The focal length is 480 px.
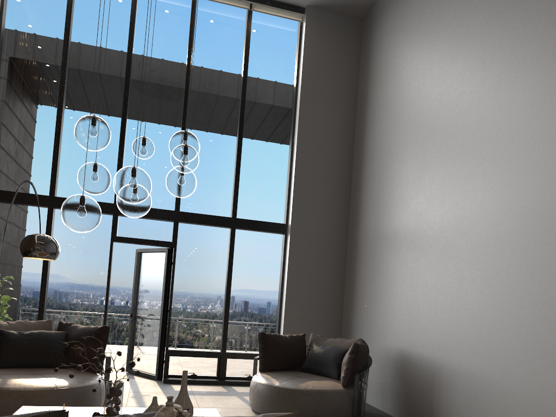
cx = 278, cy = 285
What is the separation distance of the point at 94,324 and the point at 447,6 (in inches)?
237

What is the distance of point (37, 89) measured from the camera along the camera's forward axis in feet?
21.9

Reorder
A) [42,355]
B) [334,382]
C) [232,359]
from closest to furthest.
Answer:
[42,355], [334,382], [232,359]

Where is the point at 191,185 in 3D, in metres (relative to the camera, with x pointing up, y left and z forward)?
(0.76, 0.66, 3.62)

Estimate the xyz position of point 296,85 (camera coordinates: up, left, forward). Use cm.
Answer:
(318, -29, 755)

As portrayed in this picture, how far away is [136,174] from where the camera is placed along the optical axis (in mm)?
2956

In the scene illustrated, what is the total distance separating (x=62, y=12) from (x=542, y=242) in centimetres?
696

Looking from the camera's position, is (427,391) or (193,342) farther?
(193,342)

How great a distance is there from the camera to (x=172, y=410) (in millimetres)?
1250

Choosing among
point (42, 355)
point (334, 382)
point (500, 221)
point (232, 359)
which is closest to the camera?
point (500, 221)

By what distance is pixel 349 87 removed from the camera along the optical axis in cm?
761

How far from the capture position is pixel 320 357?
587cm

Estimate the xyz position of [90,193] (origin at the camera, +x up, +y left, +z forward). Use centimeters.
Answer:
(68, 138, 351)

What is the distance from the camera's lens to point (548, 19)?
12.7 feet

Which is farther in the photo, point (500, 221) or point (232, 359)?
point (232, 359)

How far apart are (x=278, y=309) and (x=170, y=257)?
1.83 metres

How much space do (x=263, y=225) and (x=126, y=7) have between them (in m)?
3.76

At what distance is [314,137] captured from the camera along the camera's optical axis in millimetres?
7442

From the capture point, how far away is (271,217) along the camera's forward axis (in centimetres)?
752

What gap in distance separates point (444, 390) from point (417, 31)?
4.39 meters

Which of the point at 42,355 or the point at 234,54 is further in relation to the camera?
the point at 234,54

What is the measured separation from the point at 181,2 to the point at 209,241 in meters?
3.66

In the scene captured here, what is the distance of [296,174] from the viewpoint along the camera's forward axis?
7355mm
